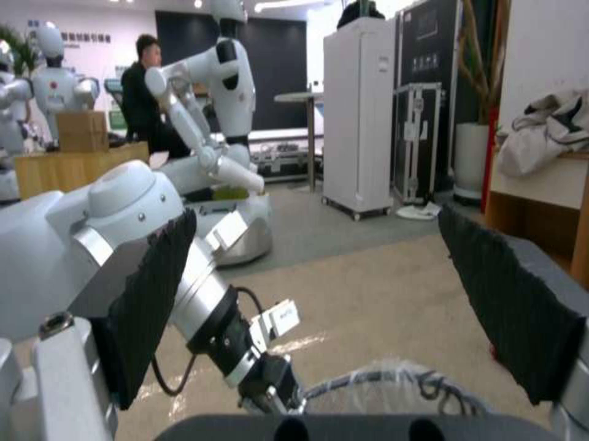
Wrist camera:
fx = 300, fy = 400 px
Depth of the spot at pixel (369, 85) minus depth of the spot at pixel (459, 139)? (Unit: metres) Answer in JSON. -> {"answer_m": -0.36}
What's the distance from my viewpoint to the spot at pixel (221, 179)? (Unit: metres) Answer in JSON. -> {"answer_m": 1.50}
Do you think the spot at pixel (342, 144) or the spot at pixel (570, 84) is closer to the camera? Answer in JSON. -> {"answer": "spot at pixel (570, 84)"}
